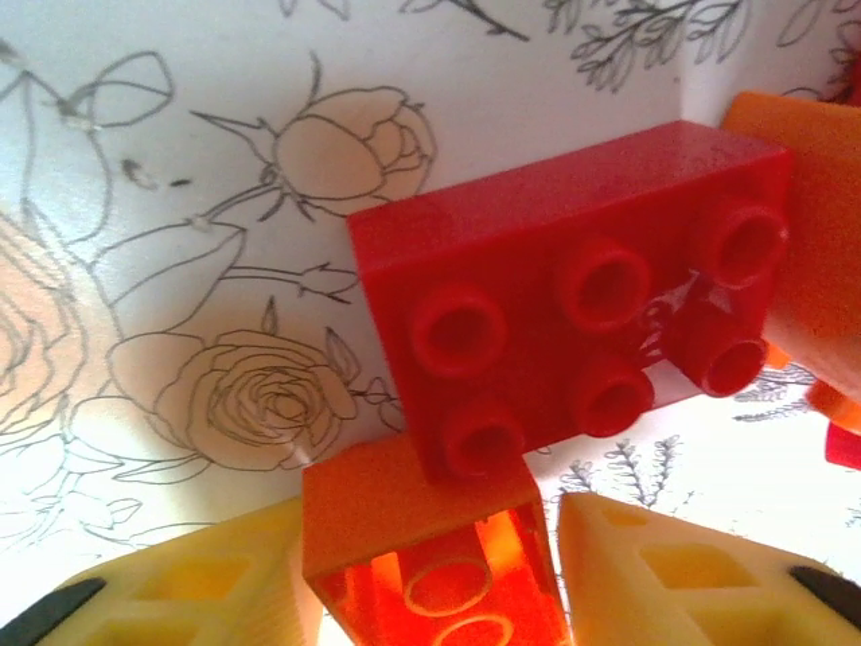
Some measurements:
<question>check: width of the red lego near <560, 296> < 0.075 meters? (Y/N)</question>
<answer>Y</answer>
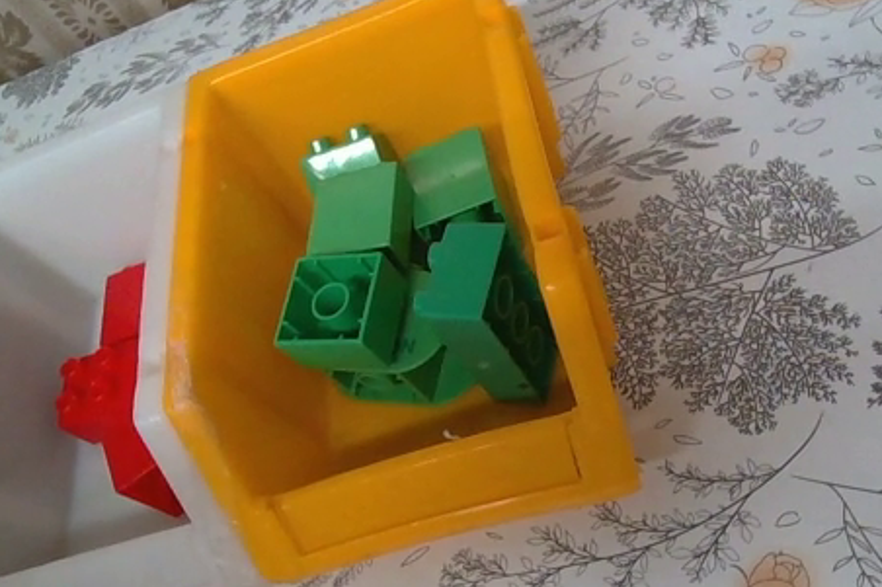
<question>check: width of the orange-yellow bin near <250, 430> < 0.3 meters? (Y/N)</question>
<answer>Y</answer>
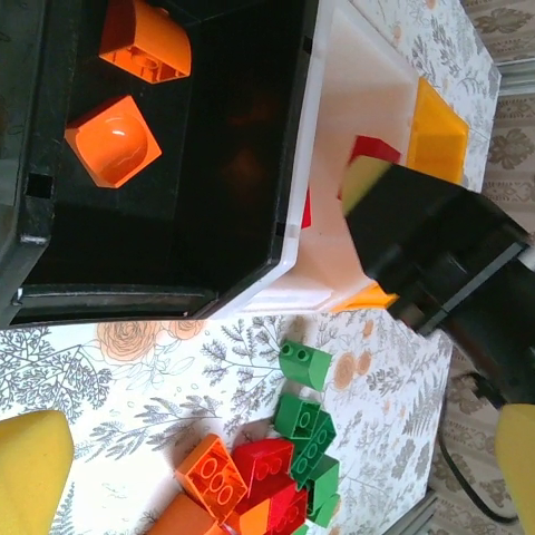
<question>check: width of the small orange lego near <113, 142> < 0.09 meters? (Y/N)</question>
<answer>Y</answer>
